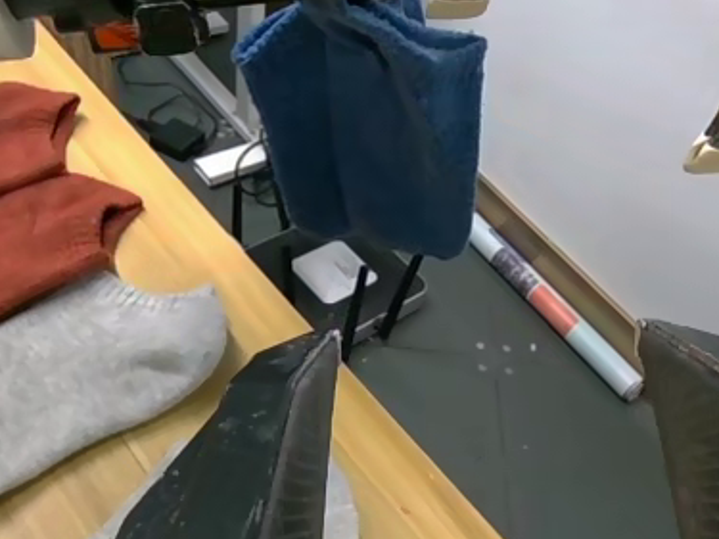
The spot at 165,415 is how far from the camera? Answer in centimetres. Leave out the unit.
34.0
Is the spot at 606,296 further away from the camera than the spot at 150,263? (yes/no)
yes
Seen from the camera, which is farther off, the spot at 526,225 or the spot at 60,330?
spot at 526,225
